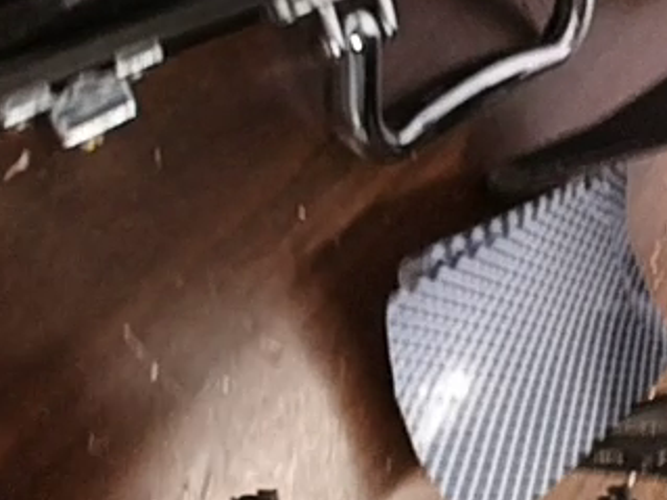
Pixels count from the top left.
Compute the depth of the surface at <640, 331> in camera coordinates. Use m. Roughly is fine. Reply in plain English.
=> The depth of the surface at <640, 331> is 0.19 m.
How much extra depth does the surface at <542, 264> have over the surface at <124, 1>? Use m. Roughly is fine. Reply in plain English.
=> The front-to-back separation from the surface at <124, 1> back to the surface at <542, 264> is 0.07 m.
So how far away from us is the surface at <318, 260> in this picture? Use m. Roughly is fine. Reply in plain English.
=> The surface at <318, 260> sits 0.15 m from the camera.
Quick check: how far is the surface at <318, 260> from the surface at <640, 331>? Use m. Roughly is fine. Reply in plain English.
=> The surface at <640, 331> lies at a distance from the surface at <318, 260> of about 0.10 m.
Guess how far the surface at <65, 438> is from the lens. Use m. Roughly is fine. Reply in plain English.
=> The camera is separated from the surface at <65, 438> by 0.12 m.
Please tell me the depth of the surface at <431, 139> as seen from the camera. Use m. Roughly is fine. Reply in plain English.
=> The range from the camera to the surface at <431, 139> is 0.16 m.
Taking 0.3 m as the threshold, is the surface at <251, 250> beyond it from the camera? Yes or no?
=> no
Can you measure the surface at <431, 139> to the surface at <65, 438>? Use m. Roughly is fine. Reply in plain English.
=> The Euclidean distance from the surface at <431, 139> to the surface at <65, 438> measures 0.10 m.
